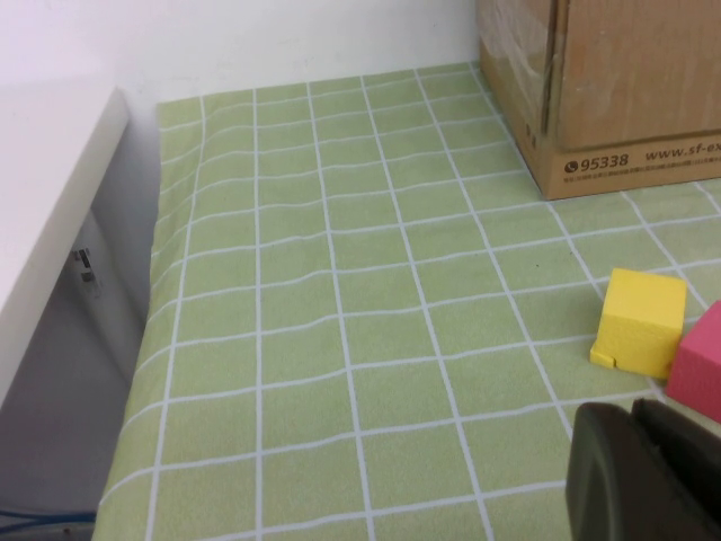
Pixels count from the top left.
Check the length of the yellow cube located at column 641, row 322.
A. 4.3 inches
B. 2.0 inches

B

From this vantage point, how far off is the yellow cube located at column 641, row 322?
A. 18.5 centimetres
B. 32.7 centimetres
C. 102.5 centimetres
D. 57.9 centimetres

B

